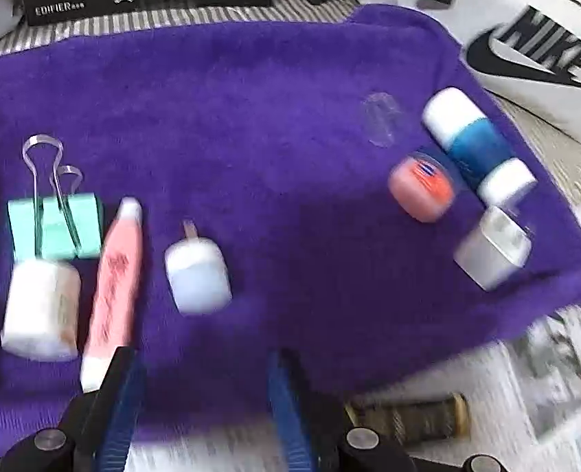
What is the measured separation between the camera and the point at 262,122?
0.238 metres

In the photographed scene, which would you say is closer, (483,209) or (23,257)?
(23,257)

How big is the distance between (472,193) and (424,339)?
0.432 ft

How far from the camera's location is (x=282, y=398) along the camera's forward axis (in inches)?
3.90

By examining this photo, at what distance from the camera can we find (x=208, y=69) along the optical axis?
24.2 cm

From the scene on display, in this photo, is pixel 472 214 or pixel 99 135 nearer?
pixel 99 135

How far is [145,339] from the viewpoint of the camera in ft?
0.522

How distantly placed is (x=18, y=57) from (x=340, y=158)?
0.644ft

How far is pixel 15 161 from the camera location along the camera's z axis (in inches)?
7.35

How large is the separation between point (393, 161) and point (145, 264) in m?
0.154

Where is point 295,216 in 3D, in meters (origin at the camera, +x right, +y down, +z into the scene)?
(0.003, -0.009, 0.208)

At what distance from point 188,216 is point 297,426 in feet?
0.425

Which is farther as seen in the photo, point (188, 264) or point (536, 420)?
point (536, 420)

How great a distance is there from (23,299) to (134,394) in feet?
0.213

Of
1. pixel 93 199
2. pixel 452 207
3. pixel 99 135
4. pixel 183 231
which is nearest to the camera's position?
pixel 93 199

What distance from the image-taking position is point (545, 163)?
0.302 metres

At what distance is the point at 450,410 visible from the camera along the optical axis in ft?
0.546

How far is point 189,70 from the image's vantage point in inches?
9.35

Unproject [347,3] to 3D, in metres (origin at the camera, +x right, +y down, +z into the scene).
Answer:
(0.065, -0.226, 0.369)

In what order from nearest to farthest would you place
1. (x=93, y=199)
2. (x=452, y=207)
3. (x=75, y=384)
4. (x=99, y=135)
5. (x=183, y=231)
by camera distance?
1. (x=75, y=384)
2. (x=93, y=199)
3. (x=183, y=231)
4. (x=99, y=135)
5. (x=452, y=207)

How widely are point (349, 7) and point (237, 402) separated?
36.1cm

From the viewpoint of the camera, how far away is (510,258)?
19.0 centimetres

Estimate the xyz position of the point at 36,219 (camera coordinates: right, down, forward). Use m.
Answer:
(-0.107, -0.008, 0.156)
